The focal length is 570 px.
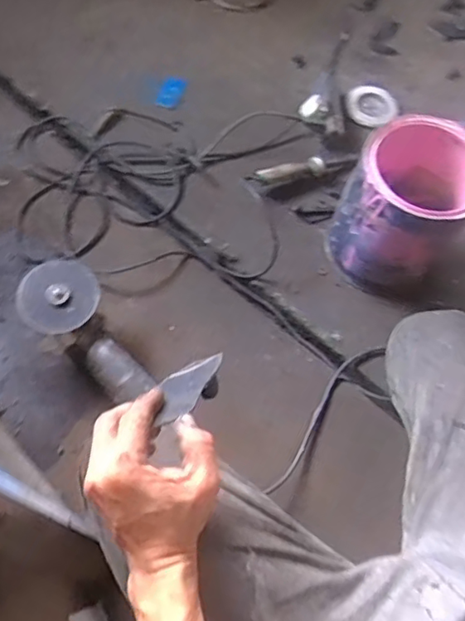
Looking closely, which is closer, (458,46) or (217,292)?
(217,292)

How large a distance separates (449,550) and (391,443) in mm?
269

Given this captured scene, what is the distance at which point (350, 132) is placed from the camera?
3.140 feet

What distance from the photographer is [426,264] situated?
806 mm

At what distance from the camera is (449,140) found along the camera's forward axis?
2.460ft

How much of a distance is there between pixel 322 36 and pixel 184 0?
0.872 ft

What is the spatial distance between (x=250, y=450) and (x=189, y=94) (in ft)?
2.156

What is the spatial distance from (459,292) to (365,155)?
0.261 metres

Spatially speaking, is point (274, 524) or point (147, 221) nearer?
point (274, 524)

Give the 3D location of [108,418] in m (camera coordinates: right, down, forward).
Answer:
(-0.092, 0.079, 0.418)

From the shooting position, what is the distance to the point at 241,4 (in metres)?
1.058

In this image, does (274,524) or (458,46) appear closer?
(274,524)

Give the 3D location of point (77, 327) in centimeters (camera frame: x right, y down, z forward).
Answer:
(-19.7, 2.1, 71.2)

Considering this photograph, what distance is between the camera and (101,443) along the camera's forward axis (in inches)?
15.94

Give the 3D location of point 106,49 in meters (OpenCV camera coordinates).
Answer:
(-0.236, -0.488, 1.041)

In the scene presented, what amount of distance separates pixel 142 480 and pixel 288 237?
56.0 centimetres

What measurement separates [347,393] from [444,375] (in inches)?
7.50

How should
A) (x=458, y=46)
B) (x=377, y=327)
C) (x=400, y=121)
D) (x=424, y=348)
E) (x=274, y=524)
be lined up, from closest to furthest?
1. (x=274, y=524)
2. (x=424, y=348)
3. (x=400, y=121)
4. (x=377, y=327)
5. (x=458, y=46)

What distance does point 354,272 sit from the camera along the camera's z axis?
829 mm

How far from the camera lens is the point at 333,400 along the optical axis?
77.6cm

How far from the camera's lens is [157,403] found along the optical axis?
42.3 centimetres

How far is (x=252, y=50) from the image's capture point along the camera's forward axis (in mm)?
1033

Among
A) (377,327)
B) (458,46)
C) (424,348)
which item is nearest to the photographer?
(424,348)
